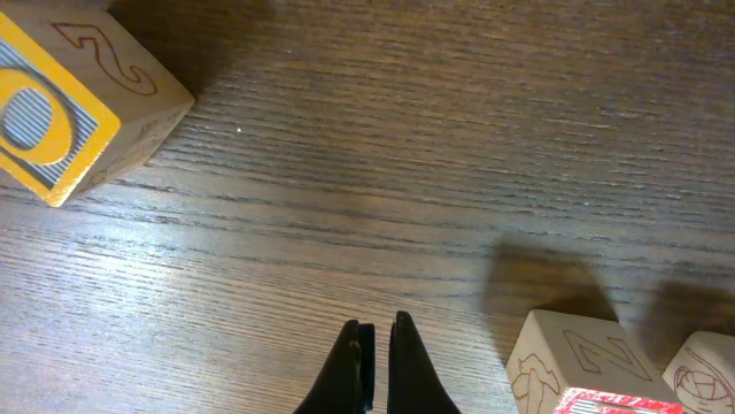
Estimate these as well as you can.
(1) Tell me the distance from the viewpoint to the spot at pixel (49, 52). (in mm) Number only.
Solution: 70
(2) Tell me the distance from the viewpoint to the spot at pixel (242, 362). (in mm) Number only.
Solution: 142
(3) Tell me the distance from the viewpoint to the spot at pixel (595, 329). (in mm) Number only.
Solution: 115
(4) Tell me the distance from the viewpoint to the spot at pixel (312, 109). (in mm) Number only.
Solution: 101
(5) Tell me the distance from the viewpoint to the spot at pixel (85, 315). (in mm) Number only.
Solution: 139
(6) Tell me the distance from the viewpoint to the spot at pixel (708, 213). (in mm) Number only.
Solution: 104
